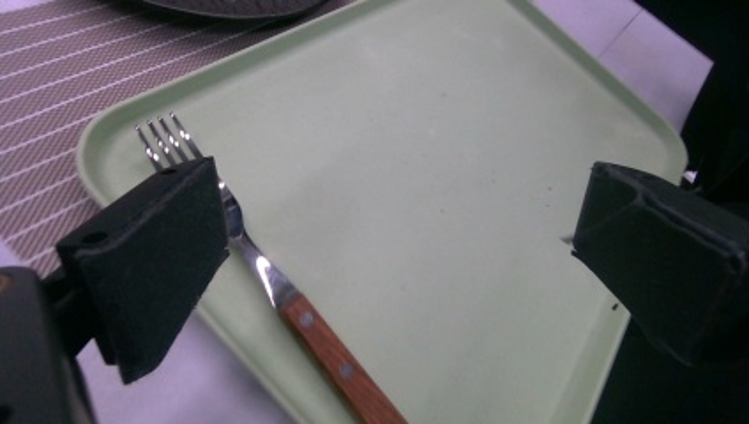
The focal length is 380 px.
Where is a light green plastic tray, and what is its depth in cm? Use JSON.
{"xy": [407, 128], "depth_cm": 24.8}
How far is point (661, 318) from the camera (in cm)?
7.2
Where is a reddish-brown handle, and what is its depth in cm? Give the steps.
Location: (368, 401)
Edges: (327, 376), (352, 356)
Apparent size = sqrt((352 - 327)^2 + (376 - 356)^2) = 32 px
Real size ≈ 1.3 cm
Distance = focal length * real size / apparent size = 380 * 1.3 / 32 = 15.4 cm
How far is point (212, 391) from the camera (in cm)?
15.3
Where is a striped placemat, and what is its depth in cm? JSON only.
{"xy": [92, 50], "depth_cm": 20.1}
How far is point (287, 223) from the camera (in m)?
0.192
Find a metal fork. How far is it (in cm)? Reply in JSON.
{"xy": [170, 145], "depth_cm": 18.9}
